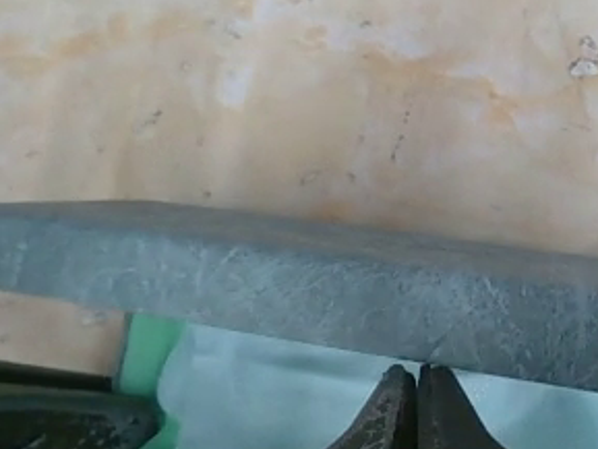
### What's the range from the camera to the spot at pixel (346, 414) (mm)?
The depth is 225 mm.

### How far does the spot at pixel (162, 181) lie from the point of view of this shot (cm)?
27.1 cm, roughly.

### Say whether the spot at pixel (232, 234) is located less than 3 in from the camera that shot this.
nope

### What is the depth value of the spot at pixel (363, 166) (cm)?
Estimated at 24.1 cm.

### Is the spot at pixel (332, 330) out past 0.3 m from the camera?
nope

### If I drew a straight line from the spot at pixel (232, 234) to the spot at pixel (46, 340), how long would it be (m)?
Close to 0.137 m.

